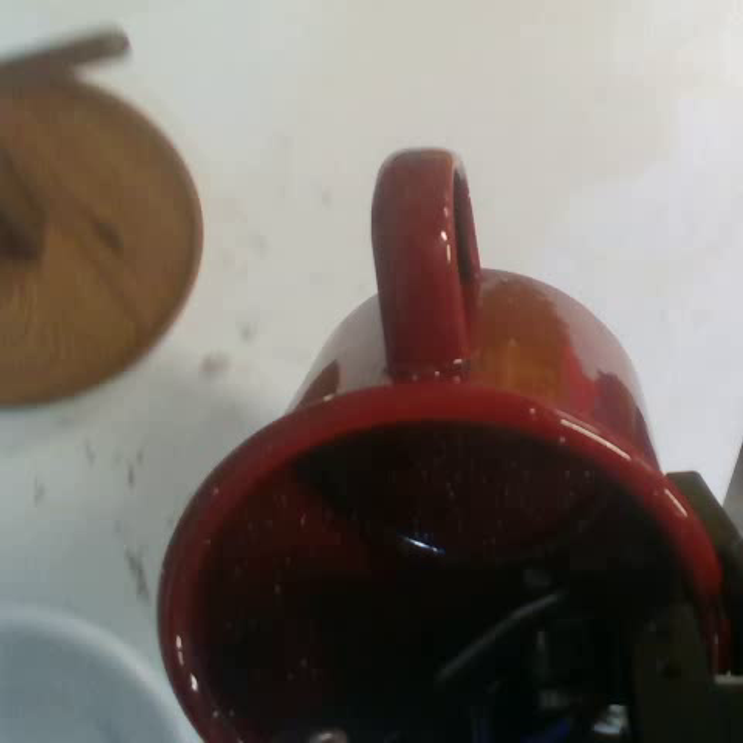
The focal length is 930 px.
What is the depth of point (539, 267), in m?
0.449
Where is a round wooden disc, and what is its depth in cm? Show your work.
Pixel: (87, 302)
Opposite edges: (101, 92), (101, 380)
Size in the image = 380 - 92 = 288 px
Actual size ≈ 12.5 cm
Depth = focal length · actual size / size in the image = 930 · 12.5 / 288 = 40.4 cm
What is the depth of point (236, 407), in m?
0.402
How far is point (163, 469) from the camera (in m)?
0.390
